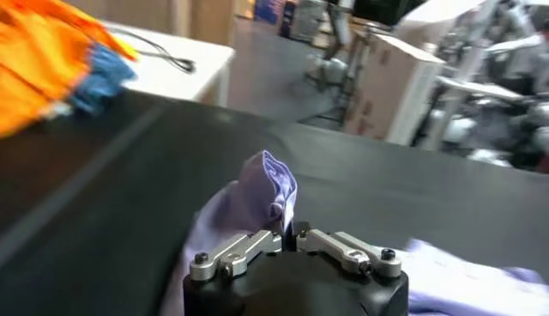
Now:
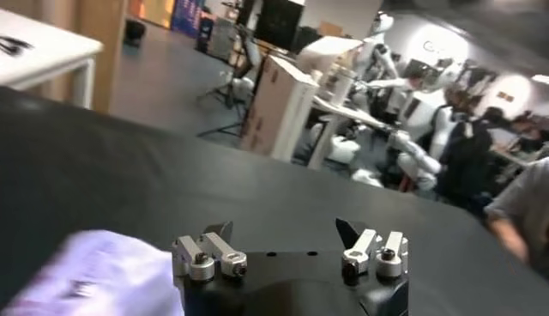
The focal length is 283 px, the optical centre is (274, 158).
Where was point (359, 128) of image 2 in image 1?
[478, 102]
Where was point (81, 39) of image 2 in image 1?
[219, 47]
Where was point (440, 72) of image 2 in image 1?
out of view
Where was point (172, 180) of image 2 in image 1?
[360, 179]
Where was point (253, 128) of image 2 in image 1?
[359, 112]
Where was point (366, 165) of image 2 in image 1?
[482, 144]
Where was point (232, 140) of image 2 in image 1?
[334, 126]
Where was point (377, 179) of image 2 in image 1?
[504, 160]
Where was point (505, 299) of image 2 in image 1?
out of view
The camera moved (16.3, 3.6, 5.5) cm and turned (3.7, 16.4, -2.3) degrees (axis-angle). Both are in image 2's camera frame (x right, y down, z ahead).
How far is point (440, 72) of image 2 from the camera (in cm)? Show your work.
Same point in image 1: out of view, so can't triangulate
Depth by eye ~ 191.9 cm
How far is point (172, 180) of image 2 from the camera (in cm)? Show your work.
Same point in image 1: (360, 179)
Lens distortion: small
With the camera's turn undone = (360, 179) rotated by (-3.7, -16.4, 2.3) degrees = (276, 198)
Disparity in x = 276 - 172 = 104 px
Pixels from centre = 276 - 274 = 2 px
Depth = (focal length * move right - pixels from centre * move ahead) / disparity = (283 * 16.3 - 2 * 5.5) / 104 = (4612.9 - 11) / 104 = 4601.9 / 104 = 44.2 cm
